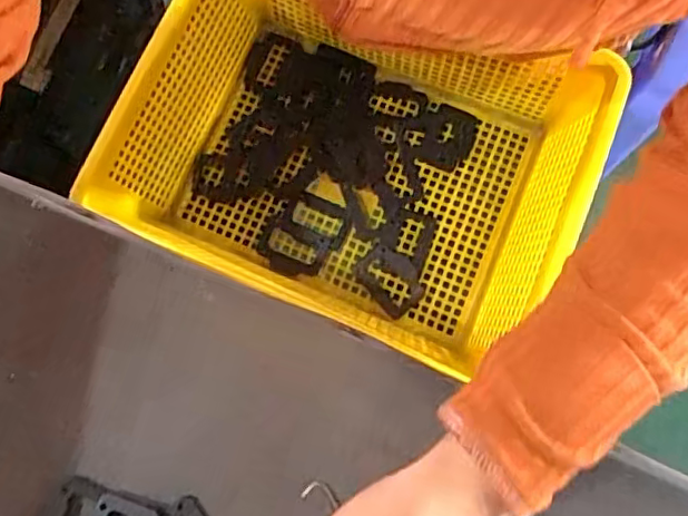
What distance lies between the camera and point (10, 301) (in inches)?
14.46

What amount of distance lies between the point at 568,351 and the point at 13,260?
30.1cm

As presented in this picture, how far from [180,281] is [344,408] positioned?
0.115 meters

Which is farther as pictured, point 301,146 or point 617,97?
point 301,146

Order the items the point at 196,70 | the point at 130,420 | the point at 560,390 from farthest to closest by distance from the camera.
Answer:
the point at 196,70
the point at 130,420
the point at 560,390

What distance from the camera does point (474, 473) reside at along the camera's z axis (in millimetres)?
270

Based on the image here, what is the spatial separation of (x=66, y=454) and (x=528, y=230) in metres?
0.345

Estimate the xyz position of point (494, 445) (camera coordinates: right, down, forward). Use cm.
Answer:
(6.1, 7.4, 26.8)

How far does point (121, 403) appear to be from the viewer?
0.356m

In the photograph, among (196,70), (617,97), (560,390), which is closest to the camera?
(560,390)

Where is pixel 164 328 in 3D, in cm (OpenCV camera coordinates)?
(-10.0, 3.8, 36.5)

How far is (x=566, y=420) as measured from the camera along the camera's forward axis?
272 millimetres

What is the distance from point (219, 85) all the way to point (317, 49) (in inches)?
3.41

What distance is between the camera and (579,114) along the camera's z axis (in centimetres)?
47.1

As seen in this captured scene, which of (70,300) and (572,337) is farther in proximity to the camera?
(70,300)

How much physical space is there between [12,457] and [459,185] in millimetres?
349

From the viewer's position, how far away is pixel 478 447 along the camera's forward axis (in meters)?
0.269

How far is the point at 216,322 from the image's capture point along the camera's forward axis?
0.366 metres

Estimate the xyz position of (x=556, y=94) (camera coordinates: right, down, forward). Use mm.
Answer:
(157, -121, 464)

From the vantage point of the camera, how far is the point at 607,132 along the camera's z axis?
1.316ft

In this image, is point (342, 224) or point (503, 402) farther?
point (342, 224)

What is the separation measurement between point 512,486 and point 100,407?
217 millimetres

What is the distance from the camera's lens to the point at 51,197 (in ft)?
1.242
